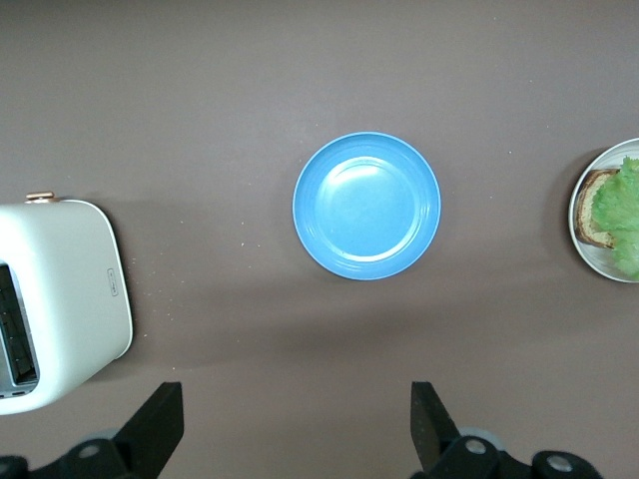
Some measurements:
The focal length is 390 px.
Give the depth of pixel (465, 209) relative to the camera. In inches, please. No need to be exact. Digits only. 21
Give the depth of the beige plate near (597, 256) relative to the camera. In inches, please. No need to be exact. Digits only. 21
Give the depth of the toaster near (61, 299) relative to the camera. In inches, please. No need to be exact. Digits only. 16
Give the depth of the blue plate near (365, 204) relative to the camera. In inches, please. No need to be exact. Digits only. 21
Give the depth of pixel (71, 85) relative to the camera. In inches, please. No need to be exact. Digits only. 20
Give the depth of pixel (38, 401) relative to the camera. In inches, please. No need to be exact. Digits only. 16
